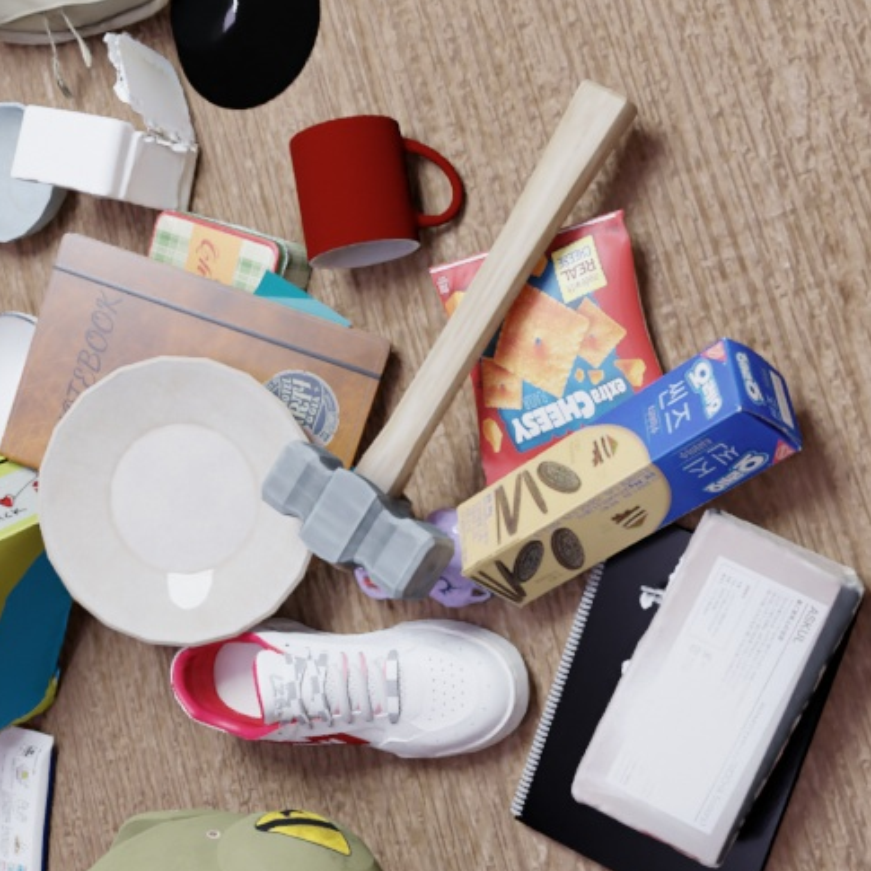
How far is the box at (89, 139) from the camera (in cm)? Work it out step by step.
Endpoints: (14, 149), (198, 149)
True size ≈ 13.0 cm
Apparent size = 198 - 14 = 184 px
Focal length ≈ 1650 px
Depth = focal length × true size / apparent size = 1650 × 13.0 / 184 = 116.6 cm
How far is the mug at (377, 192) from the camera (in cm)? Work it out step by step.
Endpoints: (295, 191), (465, 191)
True size ≈ 10.9 cm
Apparent size = 465 - 295 = 170 px
Depth = focal length × true size / apparent size = 1650 × 10.9 / 170 = 105.8 cm
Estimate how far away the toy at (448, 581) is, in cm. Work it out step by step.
Endpoints: (359, 589), (461, 545)
True size ≈ 7.1 cm
Apparent size = √((461 - 359)² + (589 - 545)²) = 111 px
Depth = focal length × true size / apparent size = 1650 × 7.1 / 111 = 105.5 cm
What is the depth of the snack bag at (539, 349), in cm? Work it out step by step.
Endpoints: (439, 265), (496, 481)
True size ≈ 13.5 cm
Apparent size = √((496 - 439)² + (481 - 265)²) = 223 px
Depth = focal length × true size / apparent size = 1650 × 13.5 / 223 = 99.9 cm
